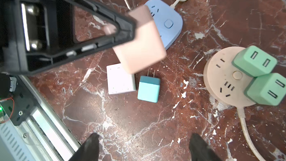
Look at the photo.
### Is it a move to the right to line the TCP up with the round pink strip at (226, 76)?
Yes.

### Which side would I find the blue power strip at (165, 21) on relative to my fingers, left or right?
right

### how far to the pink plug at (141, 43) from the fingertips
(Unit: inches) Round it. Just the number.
3

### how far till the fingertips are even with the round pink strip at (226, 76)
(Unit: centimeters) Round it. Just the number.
15

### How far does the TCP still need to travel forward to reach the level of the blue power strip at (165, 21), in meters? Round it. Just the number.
0.23

